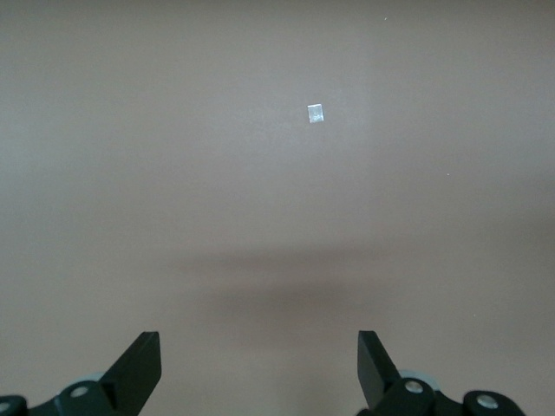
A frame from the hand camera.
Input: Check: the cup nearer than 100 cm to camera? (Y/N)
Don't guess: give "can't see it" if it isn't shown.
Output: can't see it
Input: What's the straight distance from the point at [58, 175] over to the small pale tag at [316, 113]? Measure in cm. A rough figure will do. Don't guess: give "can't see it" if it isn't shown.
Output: Just about 48 cm.
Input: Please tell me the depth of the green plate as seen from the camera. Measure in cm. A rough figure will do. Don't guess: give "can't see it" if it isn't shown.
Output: can't see it
